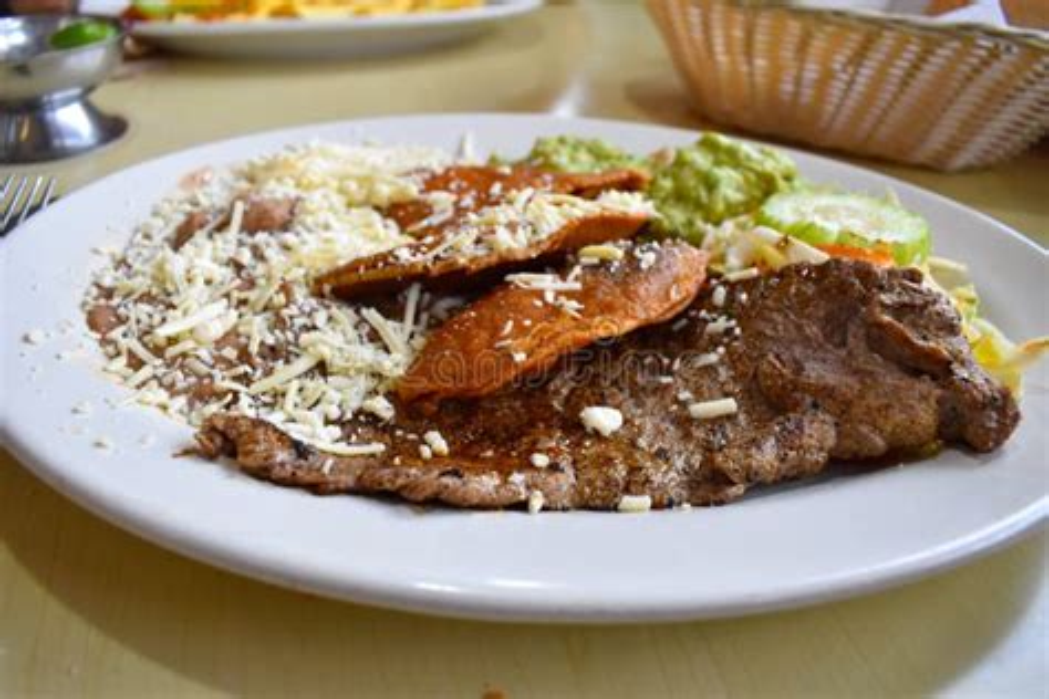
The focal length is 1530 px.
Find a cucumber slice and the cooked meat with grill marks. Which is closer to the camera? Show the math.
Cucumber slice: pixel (848, 222), depth ~ 43.6 cm
Cooked meat with grill marks: pixel (662, 388), depth ~ 36.5 cm
Compare the depths: 36.5 < 43.6
Closer: cooked meat with grill marks
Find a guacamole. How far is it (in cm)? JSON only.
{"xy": [715, 184], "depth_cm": 46.1}
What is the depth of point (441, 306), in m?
0.404
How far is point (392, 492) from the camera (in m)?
0.335
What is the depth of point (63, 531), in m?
0.352
